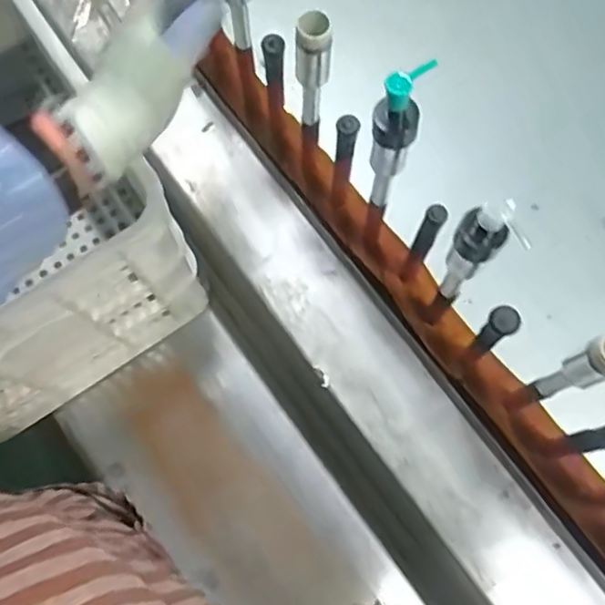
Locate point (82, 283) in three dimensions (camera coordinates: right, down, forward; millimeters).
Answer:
(-192, -16, 527)

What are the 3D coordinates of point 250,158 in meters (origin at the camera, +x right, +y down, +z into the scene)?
(-0.058, -0.158, 0.664)

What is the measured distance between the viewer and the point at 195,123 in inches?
25.99

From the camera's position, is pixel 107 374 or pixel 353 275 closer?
pixel 353 275

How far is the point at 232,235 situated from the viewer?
0.64 meters

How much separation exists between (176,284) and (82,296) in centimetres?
15.3

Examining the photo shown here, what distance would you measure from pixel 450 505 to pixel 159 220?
373 millimetres

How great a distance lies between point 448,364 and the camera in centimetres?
58.0

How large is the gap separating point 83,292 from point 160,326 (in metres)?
0.23

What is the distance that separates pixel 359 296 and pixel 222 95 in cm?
27.4

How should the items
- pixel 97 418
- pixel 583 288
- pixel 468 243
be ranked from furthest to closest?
pixel 97 418 → pixel 583 288 → pixel 468 243

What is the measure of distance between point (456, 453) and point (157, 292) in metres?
0.36

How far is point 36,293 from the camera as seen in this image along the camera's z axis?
19.68 inches

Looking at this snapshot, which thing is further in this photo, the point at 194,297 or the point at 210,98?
the point at 194,297

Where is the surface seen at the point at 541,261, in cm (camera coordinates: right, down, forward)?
(24.4, -4.1, 61.6)

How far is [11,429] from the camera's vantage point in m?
0.74

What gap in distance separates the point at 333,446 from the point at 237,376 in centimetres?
20.3

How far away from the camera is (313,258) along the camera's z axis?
2.069ft

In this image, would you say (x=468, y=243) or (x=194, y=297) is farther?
(x=194, y=297)

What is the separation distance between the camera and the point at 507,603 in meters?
0.55

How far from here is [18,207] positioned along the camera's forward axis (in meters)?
0.40

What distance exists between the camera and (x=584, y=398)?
0.59 meters

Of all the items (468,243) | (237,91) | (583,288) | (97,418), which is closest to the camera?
(468,243)
